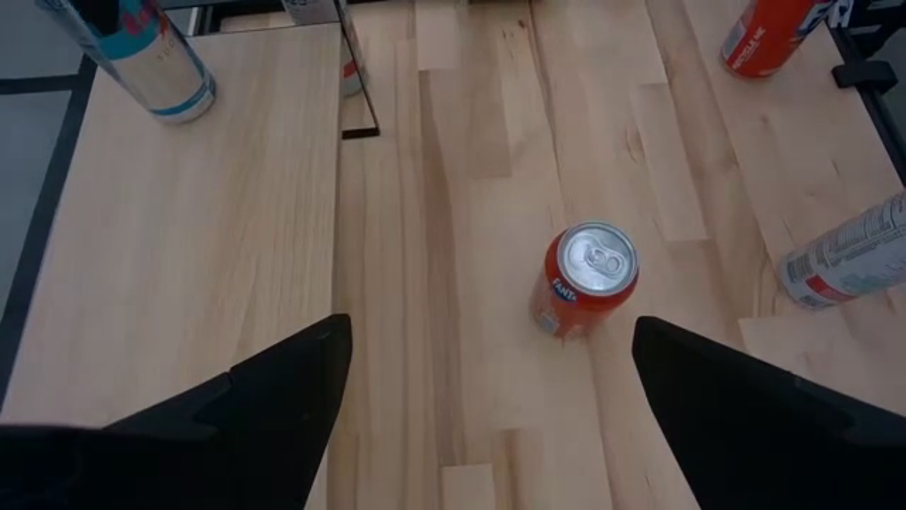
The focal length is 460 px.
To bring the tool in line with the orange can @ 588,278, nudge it right.
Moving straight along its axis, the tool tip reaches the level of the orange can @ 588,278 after 18.9 cm.
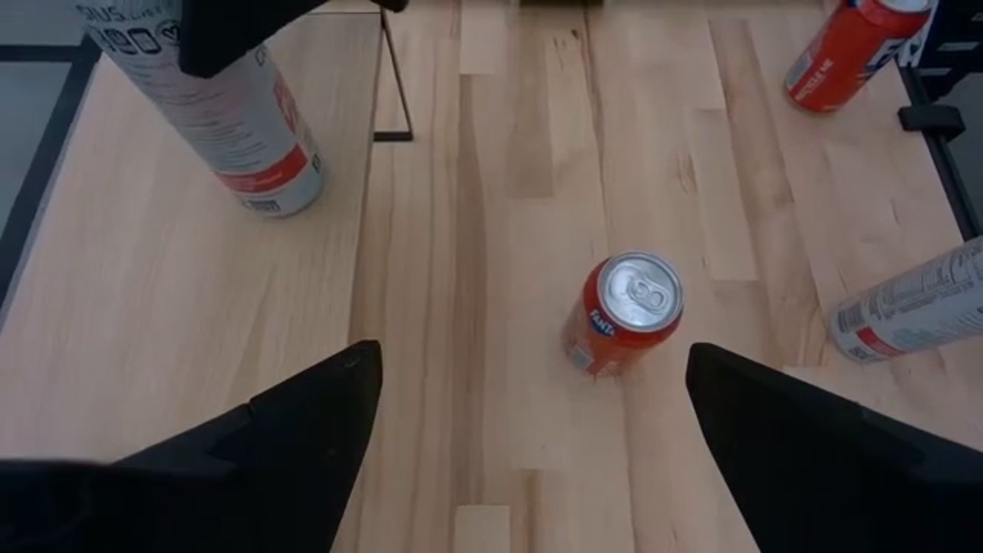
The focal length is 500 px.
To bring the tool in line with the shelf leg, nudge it left.
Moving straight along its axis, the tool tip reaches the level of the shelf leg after 42.4 cm.
